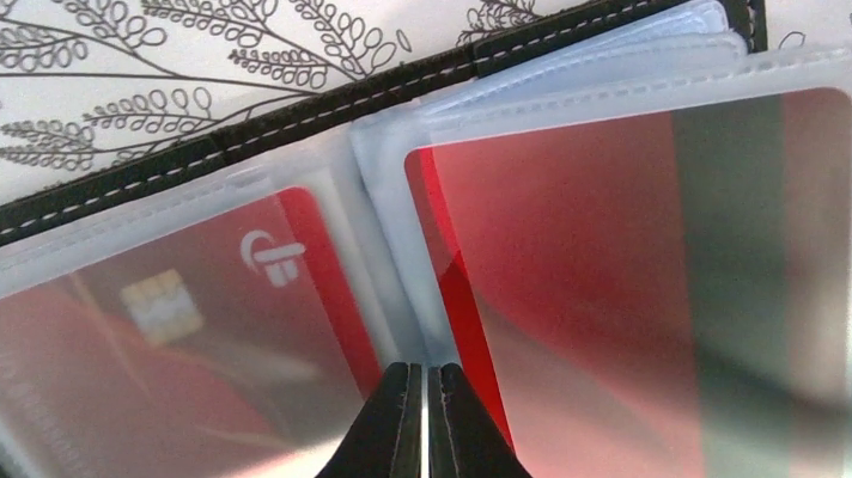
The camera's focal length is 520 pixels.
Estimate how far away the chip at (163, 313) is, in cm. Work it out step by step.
Physical size ~ 1.1 cm
Edge pixels: (146, 278), (177, 340)
Apparent size = sqrt((177 - 146)**2 + (340 - 278)**2) = 69 px
Distance from the camera = focal length * physical size / apparent size = 520 * 1.1 / 69 = 8.3 cm
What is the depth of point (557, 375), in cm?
9.1
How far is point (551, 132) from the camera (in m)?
0.08
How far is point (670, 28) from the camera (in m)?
0.09
